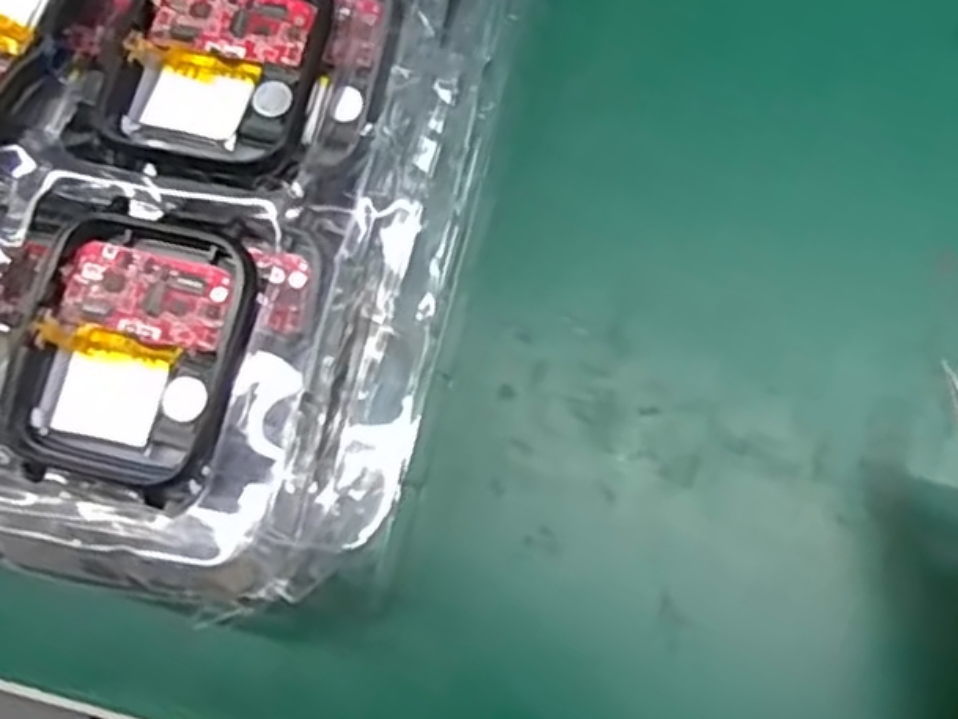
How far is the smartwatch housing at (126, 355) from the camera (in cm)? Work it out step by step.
Opposite edges: (168, 224), (88, 479)
Actual size ≈ 4.6 cm
Size in pixels = √((168 − 88)² + (479 − 224)²) = 267 px
Focal length ≈ 980 px
Distance = focal length × actual size / size in pixels = 980 × 4.6 / 267 = 16.9 cm
